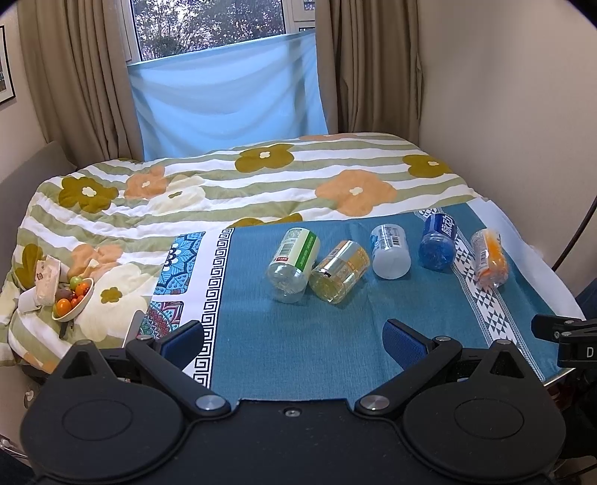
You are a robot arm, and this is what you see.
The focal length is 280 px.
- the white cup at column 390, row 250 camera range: 39.1 centimetres
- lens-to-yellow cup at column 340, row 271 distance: 37.3 centimetres
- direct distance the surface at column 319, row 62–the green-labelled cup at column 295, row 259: 131.9 centimetres
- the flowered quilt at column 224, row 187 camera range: 104.6 centimetres
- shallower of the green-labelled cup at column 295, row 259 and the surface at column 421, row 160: the green-labelled cup at column 295, row 259
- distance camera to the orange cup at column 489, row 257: 35.9 centimetres
